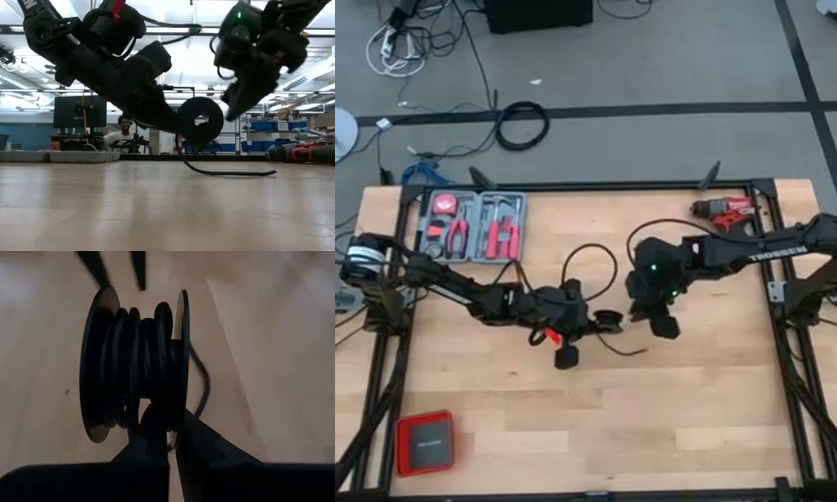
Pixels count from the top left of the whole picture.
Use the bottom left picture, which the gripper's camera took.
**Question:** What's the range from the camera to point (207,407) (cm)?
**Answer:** That's 17.9cm.

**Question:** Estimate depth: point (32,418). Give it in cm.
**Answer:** 16.0cm or so.

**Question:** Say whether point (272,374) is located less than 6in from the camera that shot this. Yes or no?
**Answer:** No.

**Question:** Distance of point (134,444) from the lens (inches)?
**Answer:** Close to 2.7in.

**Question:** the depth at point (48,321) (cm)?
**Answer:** I'd estimate 22.4cm.

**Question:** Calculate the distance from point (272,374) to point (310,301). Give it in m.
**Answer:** ~0.139m

